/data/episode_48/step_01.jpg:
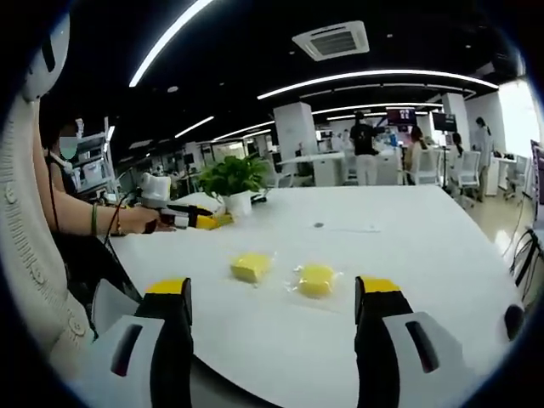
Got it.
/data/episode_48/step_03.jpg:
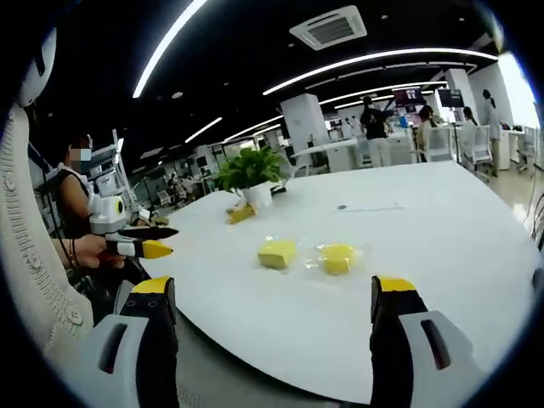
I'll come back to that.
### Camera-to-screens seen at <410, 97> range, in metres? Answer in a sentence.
Relative to the camera, the screens seen at <410, 97> sit at a depth of 2.09 meters.

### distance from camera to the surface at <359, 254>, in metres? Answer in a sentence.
From the lens, the surface at <359, 254> is about 0.39 meters away.

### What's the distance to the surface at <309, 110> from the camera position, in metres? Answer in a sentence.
In this image, the depth of the surface at <309, 110> is roughly 5.23 meters.

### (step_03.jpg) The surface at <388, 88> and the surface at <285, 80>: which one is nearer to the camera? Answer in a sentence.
Looking at the surface at <388, 88> and the surface at <285, 80>, the camera sits closer to the surface at <285, 80>.

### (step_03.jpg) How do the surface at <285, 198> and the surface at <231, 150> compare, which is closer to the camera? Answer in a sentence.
Measured from the camera, the closer of the surface at <285, 198> and the surface at <231, 150> is the surface at <285, 198>.

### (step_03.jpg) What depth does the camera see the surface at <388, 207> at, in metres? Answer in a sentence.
Looking through the camera, the surface at <388, 207> is about 0.53 meters away.

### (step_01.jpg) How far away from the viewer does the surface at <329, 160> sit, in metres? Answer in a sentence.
The surface at <329, 160> appears at a camera distance of 3.17 meters.

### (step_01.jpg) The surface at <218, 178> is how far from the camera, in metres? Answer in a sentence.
Looking through the camera, the surface at <218, 178> is about 0.86 meters away.

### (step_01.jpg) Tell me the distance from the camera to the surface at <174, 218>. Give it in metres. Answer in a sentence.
The surface at <174, 218> has a depth from the camera of 0.35 meters.

